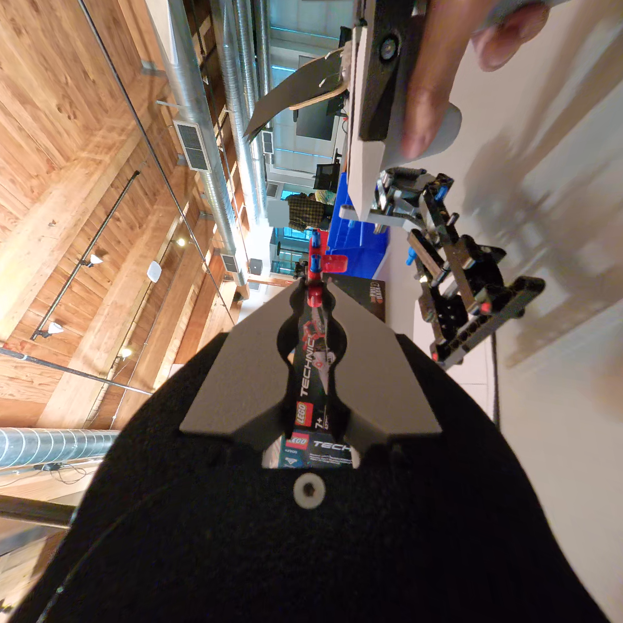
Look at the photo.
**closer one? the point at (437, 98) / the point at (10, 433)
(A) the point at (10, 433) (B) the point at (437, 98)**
B

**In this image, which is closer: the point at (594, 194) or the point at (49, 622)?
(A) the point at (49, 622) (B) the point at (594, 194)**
A

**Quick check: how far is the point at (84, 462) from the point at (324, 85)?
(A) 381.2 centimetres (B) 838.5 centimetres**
A

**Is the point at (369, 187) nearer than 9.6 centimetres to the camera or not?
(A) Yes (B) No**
B

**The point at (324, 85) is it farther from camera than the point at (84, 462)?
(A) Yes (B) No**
B

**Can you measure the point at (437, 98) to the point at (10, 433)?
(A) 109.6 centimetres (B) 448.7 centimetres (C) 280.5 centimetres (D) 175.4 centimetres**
C

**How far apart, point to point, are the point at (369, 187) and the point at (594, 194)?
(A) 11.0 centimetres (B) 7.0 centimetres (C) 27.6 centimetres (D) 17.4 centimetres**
A

